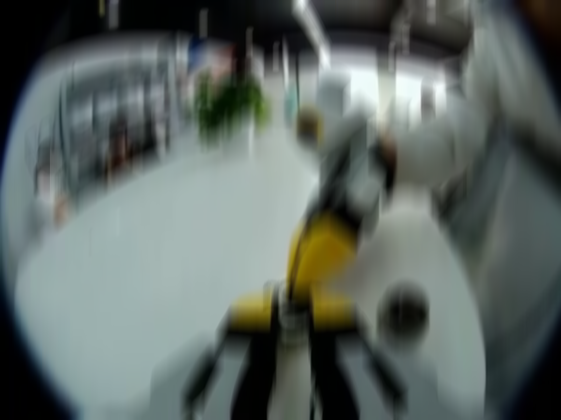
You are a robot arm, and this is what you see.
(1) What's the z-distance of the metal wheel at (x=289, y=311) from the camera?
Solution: Around 11.5 cm
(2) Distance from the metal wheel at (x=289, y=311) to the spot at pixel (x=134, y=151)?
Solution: Around 174.4 cm
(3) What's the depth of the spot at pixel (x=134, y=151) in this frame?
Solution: Around 111.9 cm
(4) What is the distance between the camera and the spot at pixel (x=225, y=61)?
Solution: Around 278.2 cm
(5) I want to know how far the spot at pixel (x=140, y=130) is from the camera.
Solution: Around 175.3 cm
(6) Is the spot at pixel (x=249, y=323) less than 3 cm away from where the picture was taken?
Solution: Nope
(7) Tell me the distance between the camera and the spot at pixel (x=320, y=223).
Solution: Around 12.0 cm
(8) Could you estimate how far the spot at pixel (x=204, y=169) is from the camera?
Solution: Around 48.3 cm
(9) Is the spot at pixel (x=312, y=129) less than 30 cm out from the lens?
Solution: Yep
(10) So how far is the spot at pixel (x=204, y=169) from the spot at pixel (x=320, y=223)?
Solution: Around 46.4 cm
